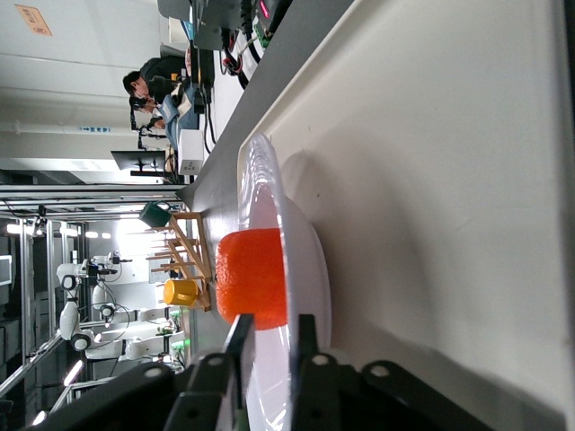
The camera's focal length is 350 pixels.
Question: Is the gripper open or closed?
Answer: The gripper is open, with a gap between its fingers.

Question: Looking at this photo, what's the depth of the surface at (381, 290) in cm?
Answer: 16.6 cm

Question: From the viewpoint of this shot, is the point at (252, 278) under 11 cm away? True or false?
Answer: false

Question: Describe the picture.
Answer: A sideways view of a workspace shows a black gripper near a pale plastic dish and a bright orange-red object, with people, stools and white robot arms in the background.

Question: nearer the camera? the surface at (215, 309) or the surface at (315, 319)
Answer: the surface at (315, 319)

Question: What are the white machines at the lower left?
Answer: They are robot arms.

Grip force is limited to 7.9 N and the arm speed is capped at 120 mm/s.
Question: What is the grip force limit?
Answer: The grip force limit is 7.9 N.

